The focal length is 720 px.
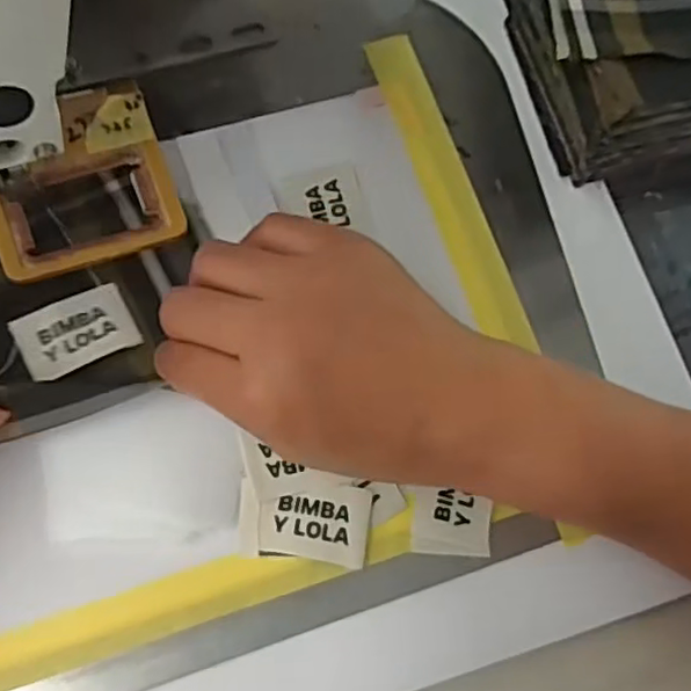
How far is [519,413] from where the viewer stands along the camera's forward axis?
0.828 ft

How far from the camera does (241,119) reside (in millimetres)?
377

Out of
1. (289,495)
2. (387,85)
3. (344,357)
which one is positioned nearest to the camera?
(344,357)

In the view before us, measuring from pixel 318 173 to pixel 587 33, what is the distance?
128 millimetres

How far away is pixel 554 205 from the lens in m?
0.39

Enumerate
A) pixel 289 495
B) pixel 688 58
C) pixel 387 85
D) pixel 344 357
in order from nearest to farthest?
pixel 344 357 < pixel 289 495 < pixel 688 58 < pixel 387 85

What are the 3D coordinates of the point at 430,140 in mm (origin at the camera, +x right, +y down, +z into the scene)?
(39, -95, 385)

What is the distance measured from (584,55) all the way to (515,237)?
0.08m

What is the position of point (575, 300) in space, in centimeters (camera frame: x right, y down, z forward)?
(10.9, -1.7, 36.9)

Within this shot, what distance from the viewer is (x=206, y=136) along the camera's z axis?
14.55 inches

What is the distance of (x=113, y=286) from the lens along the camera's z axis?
32.7 cm

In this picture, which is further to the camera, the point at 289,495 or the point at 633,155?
the point at 633,155

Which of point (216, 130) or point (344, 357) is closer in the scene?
point (344, 357)

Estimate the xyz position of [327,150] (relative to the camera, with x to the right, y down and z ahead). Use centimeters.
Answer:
(-1.1, -9.0, 37.7)

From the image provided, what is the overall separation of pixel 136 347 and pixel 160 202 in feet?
0.21

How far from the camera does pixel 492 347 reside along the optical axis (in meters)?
0.26

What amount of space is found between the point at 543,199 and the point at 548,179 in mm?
12

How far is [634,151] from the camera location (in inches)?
14.94

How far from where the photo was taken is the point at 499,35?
41.8 centimetres

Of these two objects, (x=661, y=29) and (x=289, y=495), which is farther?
(x=661, y=29)

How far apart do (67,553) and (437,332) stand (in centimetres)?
17.5

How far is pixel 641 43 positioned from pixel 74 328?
0.28 meters

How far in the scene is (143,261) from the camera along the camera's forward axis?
335mm
